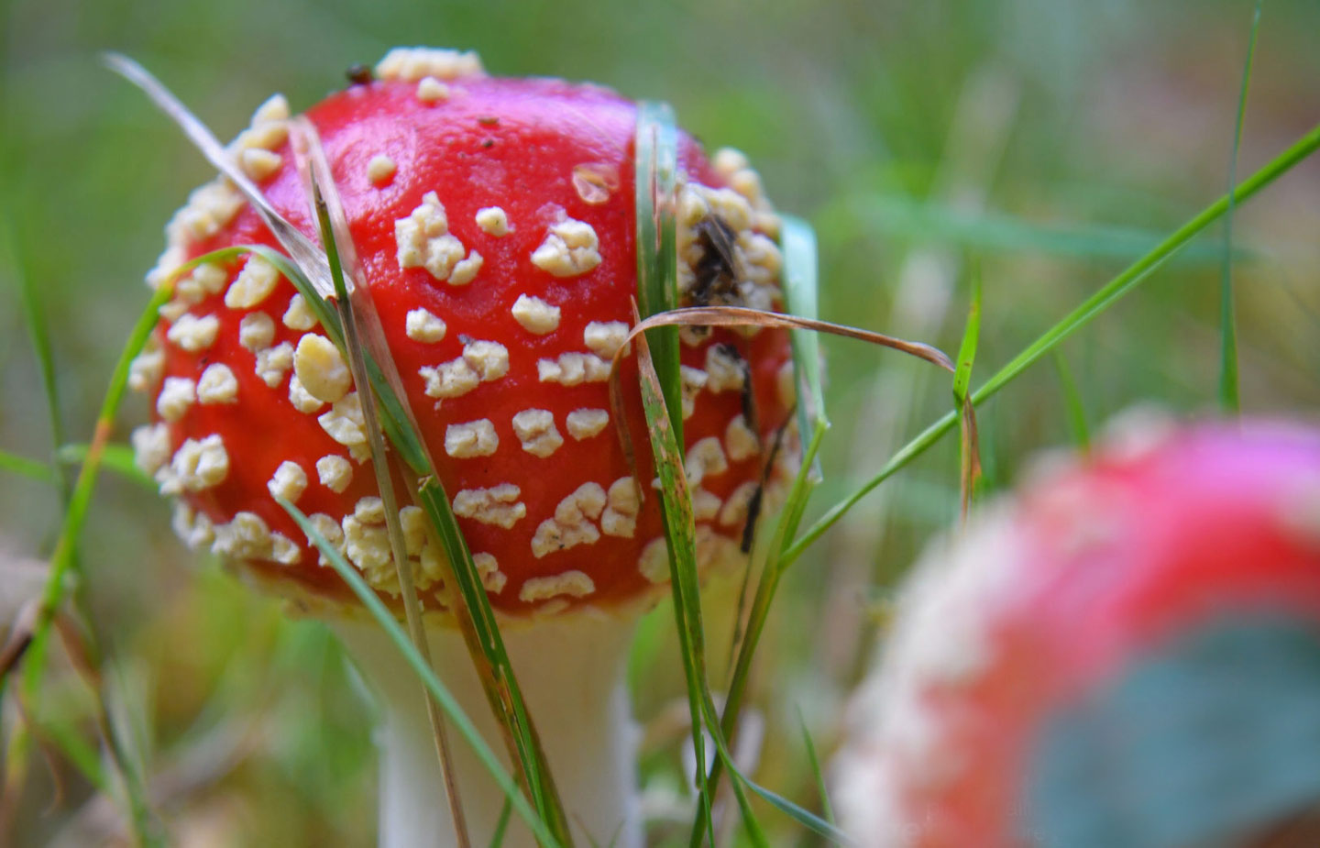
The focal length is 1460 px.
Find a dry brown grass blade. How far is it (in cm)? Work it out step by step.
Position in the image: (744, 320)
Edge pixels: (610, 373), (942, 351)
Size in the image = √((942 - 610)² + (373 - 351)²) = 333 px
Real size ≈ 3.7 cm
Distance from the camera = focal length · real size / size in the image = 1460 · 3.7 / 333 = 16.2 cm
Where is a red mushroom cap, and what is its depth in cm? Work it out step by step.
Position in the image: (461, 340)
Edge pixels: (134, 377), (777, 302)
Size in the image = √((777 - 134)² + (377 - 302)²) = 647 px
Real size ≈ 7.2 cm
Distance from the camera = focal length · real size / size in the image = 1460 · 7.2 / 647 = 16.2 cm
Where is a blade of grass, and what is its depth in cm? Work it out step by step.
Position in the image: (458, 563)
Edge pixels: (273, 251), (569, 842)
Size in the image = √((569 - 273)² + (842 - 251)²) = 661 px
Real size ≈ 7.1 cm
Distance from the camera = focal length · real size / size in the image = 1460 · 7.1 / 661 = 15.7 cm
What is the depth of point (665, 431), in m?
0.158
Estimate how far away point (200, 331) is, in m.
0.164
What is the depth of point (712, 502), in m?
0.169
